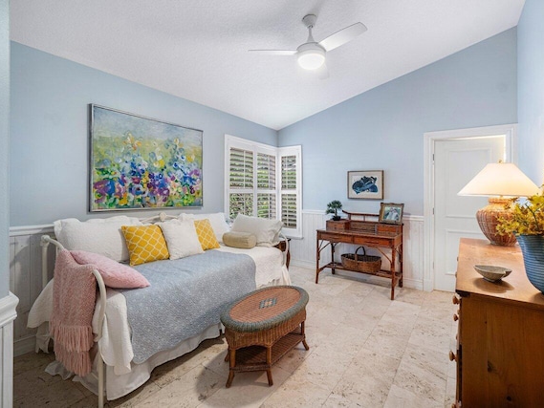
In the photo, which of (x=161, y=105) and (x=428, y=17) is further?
(x=161, y=105)

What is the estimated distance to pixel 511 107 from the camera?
114 inches

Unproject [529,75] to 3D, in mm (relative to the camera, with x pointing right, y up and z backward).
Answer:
(2385, 1196, -2368)

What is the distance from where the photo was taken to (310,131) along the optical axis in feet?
14.8

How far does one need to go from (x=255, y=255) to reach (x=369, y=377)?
1.48 metres

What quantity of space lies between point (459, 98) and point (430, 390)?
3.22 metres

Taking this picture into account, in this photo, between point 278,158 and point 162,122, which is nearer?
point 162,122

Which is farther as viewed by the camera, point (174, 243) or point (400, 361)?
point (174, 243)

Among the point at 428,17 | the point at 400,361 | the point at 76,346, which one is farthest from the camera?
the point at 428,17

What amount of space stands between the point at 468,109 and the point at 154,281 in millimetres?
3885

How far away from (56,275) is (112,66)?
6.47 ft

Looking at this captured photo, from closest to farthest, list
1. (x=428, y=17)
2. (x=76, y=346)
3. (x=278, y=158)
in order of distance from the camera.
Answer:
(x=76, y=346) → (x=428, y=17) → (x=278, y=158)

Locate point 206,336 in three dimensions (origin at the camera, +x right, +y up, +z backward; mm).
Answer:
(-559, -1148, -2309)

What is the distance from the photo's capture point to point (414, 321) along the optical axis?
2.65 meters

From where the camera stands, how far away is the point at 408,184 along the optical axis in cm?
356

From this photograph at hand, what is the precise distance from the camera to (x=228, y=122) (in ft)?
13.1

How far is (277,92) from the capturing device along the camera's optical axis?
141 inches

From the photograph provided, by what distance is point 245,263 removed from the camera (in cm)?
264

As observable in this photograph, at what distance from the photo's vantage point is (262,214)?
4.63 meters

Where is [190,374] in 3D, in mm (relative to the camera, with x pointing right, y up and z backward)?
(-588, -1237, -1945)

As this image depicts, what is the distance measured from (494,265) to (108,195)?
312 cm

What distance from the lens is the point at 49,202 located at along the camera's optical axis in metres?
2.37

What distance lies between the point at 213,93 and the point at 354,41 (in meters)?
1.75
